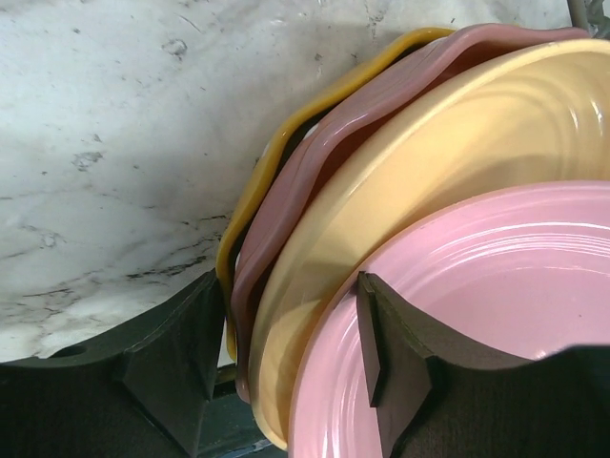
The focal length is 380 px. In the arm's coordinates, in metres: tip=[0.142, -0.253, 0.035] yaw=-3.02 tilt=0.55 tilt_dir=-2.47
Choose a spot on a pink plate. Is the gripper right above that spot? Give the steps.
Pink plate: at (509, 266)
Where the gripper would land: (291, 281)
Error right in the image ~ 0.079 m
Error up in the image ~ 0.003 m
Image right, in the arm's axes = (cos(yaw), sin(yaw)) = (cos(-3.02), sin(-3.02)) = (-0.993, -0.121)
Image up, in the arm's axes = (-sin(yaw), cos(yaw)) = (0.121, -0.993)
Move = error right * image right + error up * image up = 0.079 * (-0.993, -0.121) + 0.003 * (0.121, -0.993) = (-0.078, -0.013) m
Target = tip + move = (0.142, -0.253) + (-0.078, -0.013) = (0.064, -0.266) m
Distance to move = sqrt((-0.078)**2 + (-0.013)**2) = 0.079 m
Lined up (within 0.02 m)? 0.079 >= 0.02, so no
